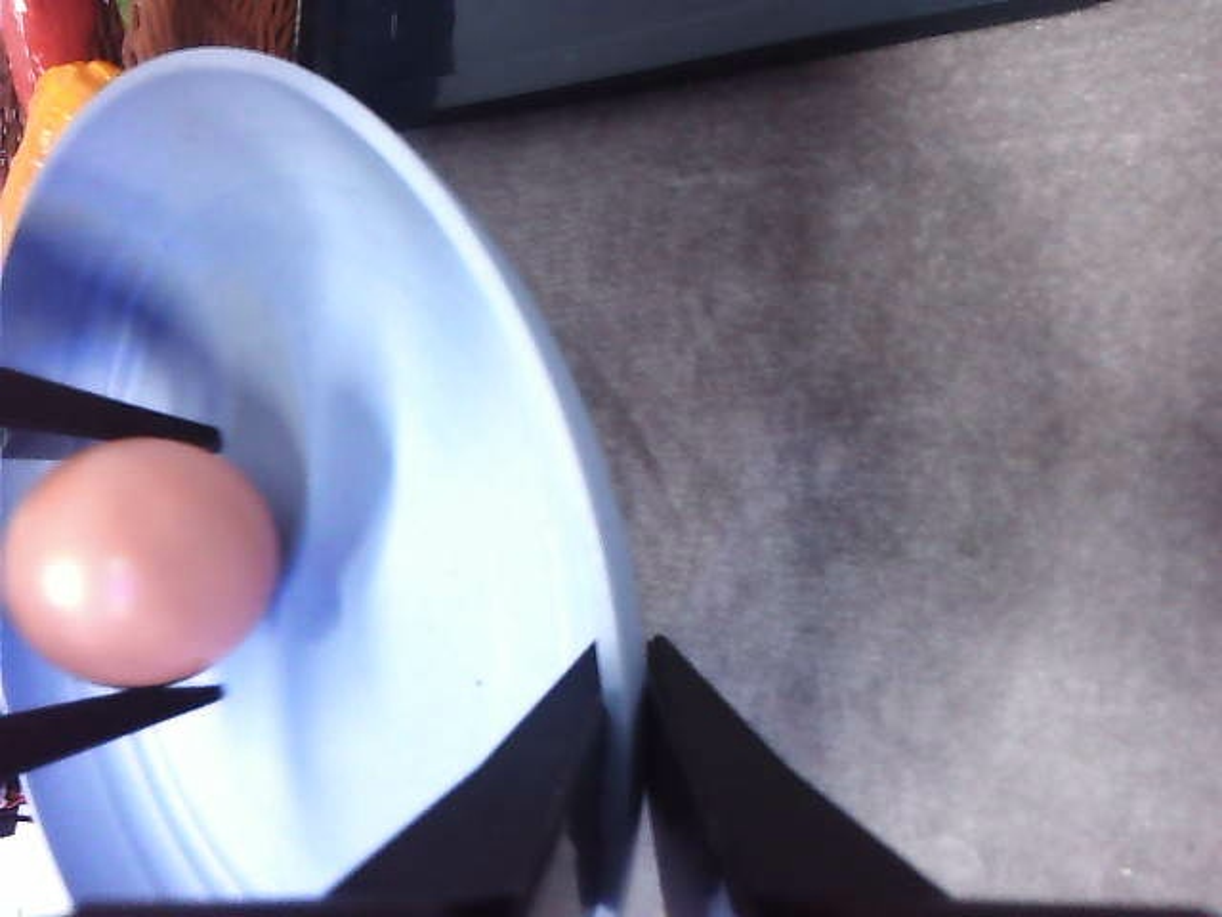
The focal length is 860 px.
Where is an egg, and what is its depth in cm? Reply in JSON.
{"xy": [142, 553], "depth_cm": 15.2}
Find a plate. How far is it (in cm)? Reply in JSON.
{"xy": [239, 258], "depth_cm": 16.9}
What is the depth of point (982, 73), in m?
0.16
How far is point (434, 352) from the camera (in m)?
0.14
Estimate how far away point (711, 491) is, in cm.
19.7
